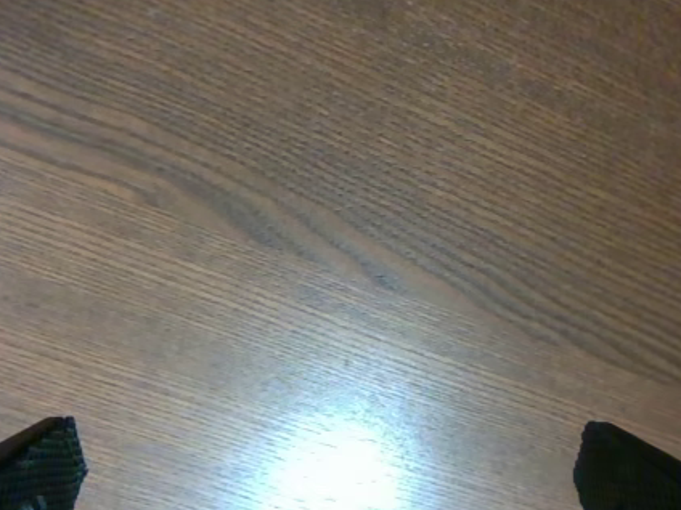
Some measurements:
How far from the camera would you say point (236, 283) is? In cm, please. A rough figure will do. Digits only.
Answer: 20
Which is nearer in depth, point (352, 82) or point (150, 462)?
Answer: point (352, 82)
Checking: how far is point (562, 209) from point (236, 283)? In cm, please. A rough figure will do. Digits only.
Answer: 13
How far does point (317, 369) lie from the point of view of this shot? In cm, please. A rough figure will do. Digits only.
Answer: 22
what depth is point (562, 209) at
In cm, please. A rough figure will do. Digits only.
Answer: 21
